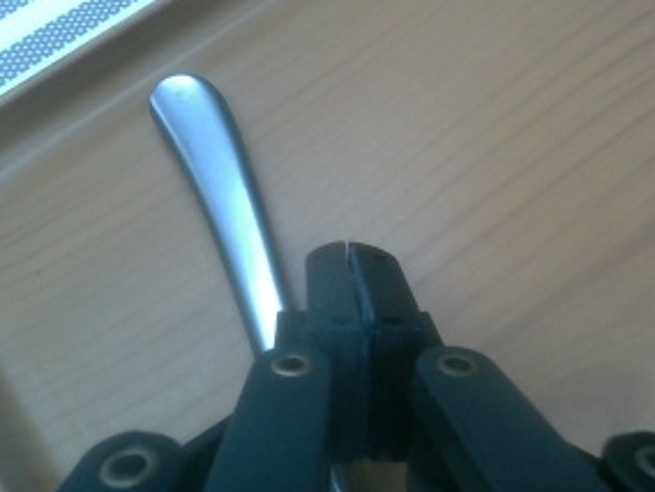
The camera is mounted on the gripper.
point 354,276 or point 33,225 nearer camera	point 354,276
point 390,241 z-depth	12 centimeters
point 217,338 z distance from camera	11 centimeters
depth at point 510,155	13 centimeters
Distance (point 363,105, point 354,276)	6 centimeters
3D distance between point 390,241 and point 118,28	9 centimeters
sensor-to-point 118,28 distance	13 centimeters
